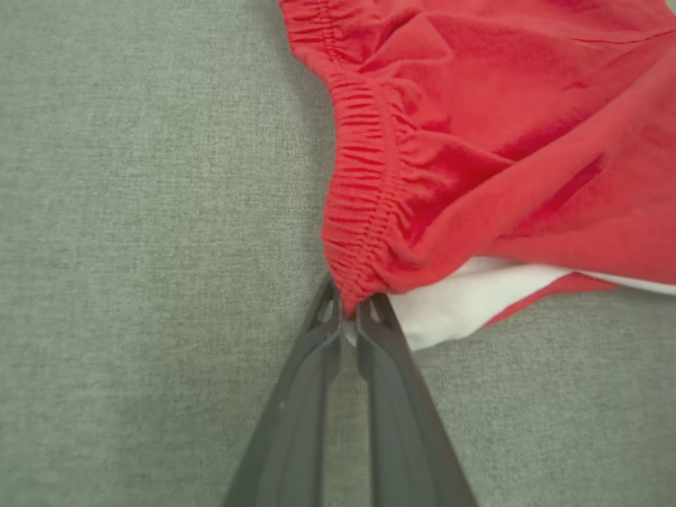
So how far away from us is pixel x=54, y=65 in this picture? around 12.7 cm
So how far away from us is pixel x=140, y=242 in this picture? around 10.5 cm
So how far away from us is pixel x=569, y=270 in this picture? around 11.6 cm
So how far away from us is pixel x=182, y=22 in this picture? around 14.2 cm
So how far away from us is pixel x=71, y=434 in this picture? around 9.0 cm
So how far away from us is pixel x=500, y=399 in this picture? around 10.1 cm
